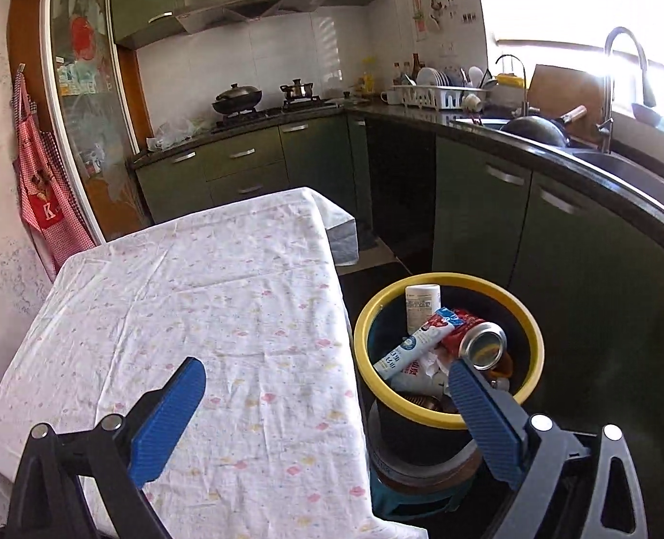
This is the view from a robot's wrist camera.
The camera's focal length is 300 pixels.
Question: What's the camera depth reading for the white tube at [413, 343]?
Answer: 33 centimeters

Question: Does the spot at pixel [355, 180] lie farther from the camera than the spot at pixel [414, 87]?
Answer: yes

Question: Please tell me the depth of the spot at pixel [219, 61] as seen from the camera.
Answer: 154 centimeters

